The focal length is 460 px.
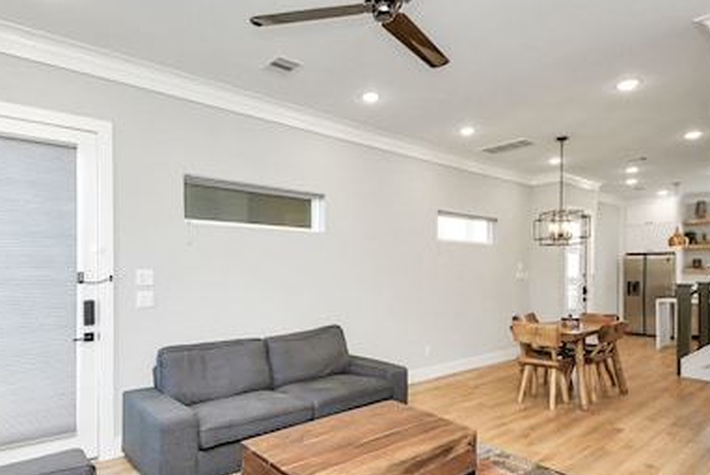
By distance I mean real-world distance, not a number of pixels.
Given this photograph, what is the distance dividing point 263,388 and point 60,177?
2112mm

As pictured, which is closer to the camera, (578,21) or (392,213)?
(578,21)

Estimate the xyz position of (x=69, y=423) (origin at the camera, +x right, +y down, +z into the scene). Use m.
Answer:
(-1.96, 1.30, 3.15)

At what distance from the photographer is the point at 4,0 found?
2732mm

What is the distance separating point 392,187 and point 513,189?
258 cm

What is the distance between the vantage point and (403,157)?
17.9ft

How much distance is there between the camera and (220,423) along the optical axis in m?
2.91

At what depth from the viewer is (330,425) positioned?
8.51 feet

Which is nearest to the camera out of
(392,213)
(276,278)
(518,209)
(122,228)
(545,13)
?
(545,13)

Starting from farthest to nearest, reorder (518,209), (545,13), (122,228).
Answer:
(518,209) > (122,228) > (545,13)

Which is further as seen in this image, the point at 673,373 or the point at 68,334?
the point at 673,373

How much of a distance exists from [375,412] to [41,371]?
2.24 meters

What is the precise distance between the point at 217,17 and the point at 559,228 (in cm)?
461

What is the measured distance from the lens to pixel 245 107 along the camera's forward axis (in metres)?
4.09

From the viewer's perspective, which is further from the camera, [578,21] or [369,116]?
[369,116]

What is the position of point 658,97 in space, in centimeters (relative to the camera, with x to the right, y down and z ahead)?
(264, -119, 402)

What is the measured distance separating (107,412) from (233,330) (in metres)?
1.09

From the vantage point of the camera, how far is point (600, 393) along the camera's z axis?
486cm

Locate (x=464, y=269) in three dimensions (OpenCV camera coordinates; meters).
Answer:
(1.48, 0.45, 6.15)

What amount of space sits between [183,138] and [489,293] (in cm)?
455

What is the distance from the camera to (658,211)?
903 centimetres

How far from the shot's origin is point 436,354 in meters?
5.68

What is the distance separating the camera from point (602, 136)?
5.18 meters
